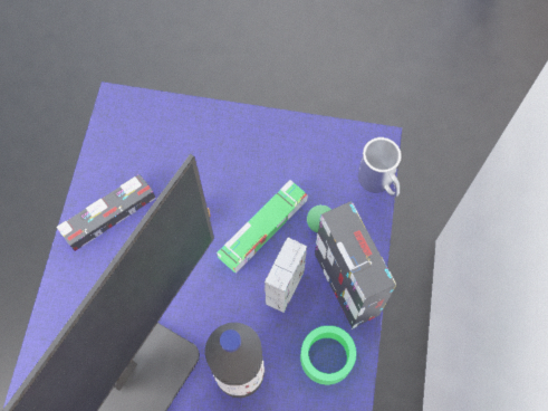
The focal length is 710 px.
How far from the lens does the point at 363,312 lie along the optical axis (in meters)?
1.262

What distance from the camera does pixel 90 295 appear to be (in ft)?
3.090

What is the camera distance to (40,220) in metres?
2.188

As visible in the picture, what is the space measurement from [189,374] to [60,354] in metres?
0.423

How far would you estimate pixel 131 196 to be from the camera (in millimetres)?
1436

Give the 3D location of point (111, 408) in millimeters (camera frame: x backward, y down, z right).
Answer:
(-1311, 361, -289)

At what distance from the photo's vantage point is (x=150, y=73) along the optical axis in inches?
93.67

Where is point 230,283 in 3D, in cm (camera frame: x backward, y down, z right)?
(-140.6, 15.1, -8.4)

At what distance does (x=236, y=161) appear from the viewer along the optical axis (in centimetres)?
150.5

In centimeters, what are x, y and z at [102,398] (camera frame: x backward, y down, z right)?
(-120.8, 31.6, -28.1)

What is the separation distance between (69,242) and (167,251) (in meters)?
0.353

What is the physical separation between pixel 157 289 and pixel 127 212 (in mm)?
308

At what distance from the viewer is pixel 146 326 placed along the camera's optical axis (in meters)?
1.230

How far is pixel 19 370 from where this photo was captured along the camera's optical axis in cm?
134.8

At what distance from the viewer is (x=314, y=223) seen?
1402 mm
